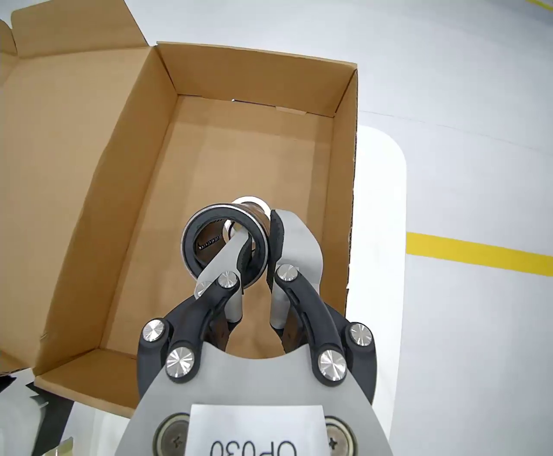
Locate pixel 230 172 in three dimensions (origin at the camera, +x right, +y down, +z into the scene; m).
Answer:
(-0.037, -0.061, 0.241)

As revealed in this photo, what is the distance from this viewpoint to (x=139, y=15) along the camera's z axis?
1.269 m

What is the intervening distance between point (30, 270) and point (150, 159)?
0.469 ft

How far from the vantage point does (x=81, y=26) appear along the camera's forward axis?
19.4 centimetres

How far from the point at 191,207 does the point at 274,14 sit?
170.5 cm

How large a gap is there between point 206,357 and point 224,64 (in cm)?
26.4

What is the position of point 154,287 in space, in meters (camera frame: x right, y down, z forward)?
(-0.107, 0.061, 0.209)

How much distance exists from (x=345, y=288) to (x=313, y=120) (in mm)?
208

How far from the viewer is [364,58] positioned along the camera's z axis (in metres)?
1.175

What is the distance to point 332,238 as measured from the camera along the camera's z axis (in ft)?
0.635

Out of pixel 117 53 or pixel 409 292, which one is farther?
pixel 409 292

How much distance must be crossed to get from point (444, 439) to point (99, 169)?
1318 millimetres

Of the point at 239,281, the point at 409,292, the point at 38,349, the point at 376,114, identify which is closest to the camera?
the point at 239,281

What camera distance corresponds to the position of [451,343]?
0.780 metres

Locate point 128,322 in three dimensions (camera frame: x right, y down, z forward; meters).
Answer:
(-0.128, 0.093, 0.202)

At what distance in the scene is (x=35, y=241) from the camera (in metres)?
0.161

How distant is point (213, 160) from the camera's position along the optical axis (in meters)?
0.243

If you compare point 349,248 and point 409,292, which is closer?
point 349,248

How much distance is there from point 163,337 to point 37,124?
0.259 metres

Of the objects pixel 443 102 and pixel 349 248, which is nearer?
pixel 349 248

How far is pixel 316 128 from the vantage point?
254 millimetres

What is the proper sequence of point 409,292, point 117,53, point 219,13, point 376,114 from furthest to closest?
point 219,13 > point 376,114 > point 409,292 > point 117,53

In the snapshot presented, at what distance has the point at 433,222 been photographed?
0.912 metres
